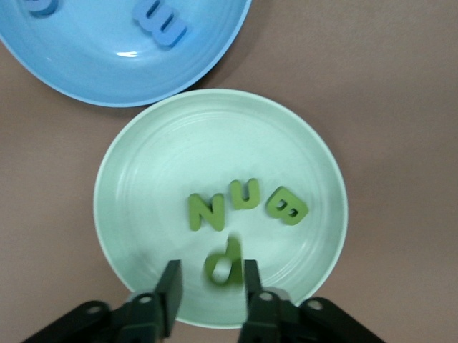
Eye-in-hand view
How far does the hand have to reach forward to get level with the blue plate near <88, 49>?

Only counting the approach direction, the blue plate near <88, 49> is forward of the fingertip plane by 7.0 cm.

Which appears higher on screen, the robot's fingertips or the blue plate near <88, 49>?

In the picture, the blue plate near <88, 49> appears higher than the robot's fingertips.

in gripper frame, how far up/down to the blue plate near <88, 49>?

The up/down move of the end effector in its own frame that lines it up with the blue plate near <88, 49> is 14.9 cm up.

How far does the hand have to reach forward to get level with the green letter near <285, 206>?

Only counting the approach direction, the green letter near <285, 206> is forward of the fingertip plane by 6.5 cm.

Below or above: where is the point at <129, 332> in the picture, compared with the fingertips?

In the picture, the point at <129, 332> is below the fingertips.

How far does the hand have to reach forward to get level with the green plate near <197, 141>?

Only counting the approach direction, the green plate near <197, 141> is forward of the fingertip plane by 7.1 cm.

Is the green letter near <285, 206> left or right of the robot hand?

In the photo, the green letter near <285, 206> is found to the right of the gripper.

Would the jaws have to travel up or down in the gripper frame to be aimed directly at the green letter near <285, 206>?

To aim directly at the green letter near <285, 206>, the end effector must shift, in its own frame, up.

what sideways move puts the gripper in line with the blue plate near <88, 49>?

The arm's lateral step to align the jaws with the blue plate near <88, 49> is 10.0 cm left.

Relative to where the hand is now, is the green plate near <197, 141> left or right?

Aligning the TCP with the green plate near <197, 141> requires a shift to the left.

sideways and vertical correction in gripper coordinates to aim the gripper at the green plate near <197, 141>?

The sideways and vertical offset from the gripper's axis to the green plate near <197, 141> is 1.5 cm left and 7.8 cm up.

